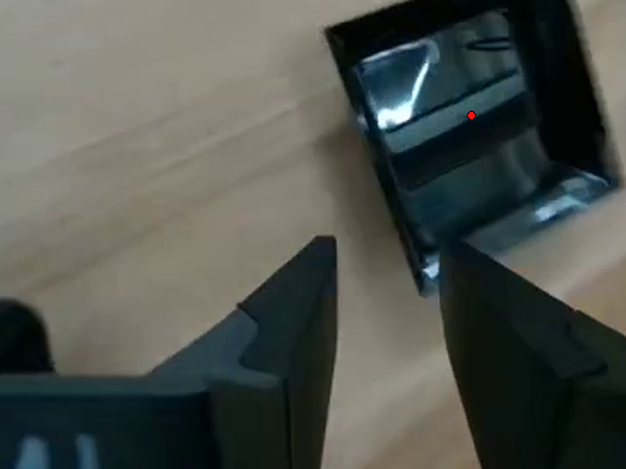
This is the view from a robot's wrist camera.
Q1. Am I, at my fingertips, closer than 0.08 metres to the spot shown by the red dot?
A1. Yep

